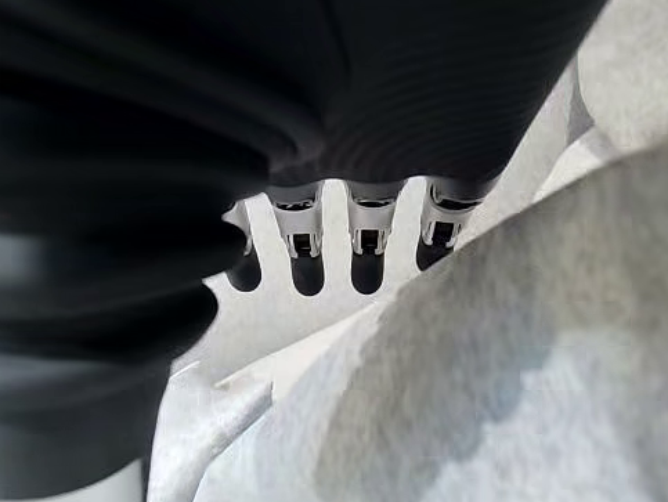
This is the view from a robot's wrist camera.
Camera-to-point <647, 320> range in inches? Number only.
Answer: 3
In terms of distance to the camera, which is greater: point <610, 410> or point <551, 205>?
Answer: point <551, 205>
From this vantage point, how far off is point <495, 367> in inches? Number only.
Answer: 4
Relative to the camera, is point <96, 280> nearer than point <562, 192>?
Answer: yes
Point <663, 165> is how far from the camera in inches? Number only.
Answer: 3
Estimate how far point <96, 280> lies from point <647, 320> in the physical scene. [inches] Number only.
Answer: 4
Give me the direct distance from point <495, 367> to point <663, 165>. [inches] Number only.
Answer: 2
